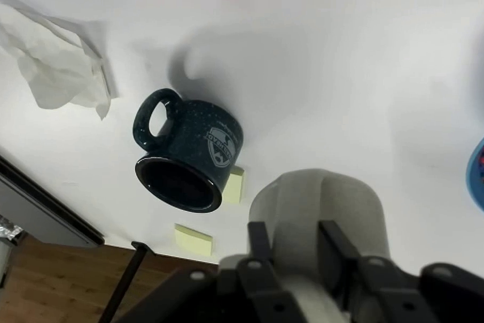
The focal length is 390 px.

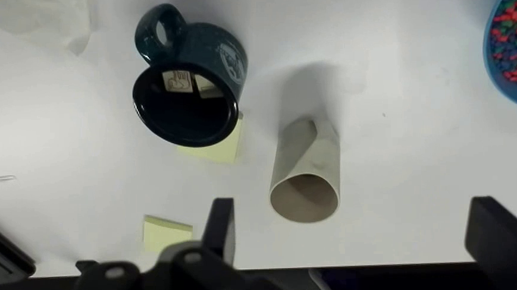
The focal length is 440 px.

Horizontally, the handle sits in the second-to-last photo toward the left.
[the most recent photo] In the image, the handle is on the left.
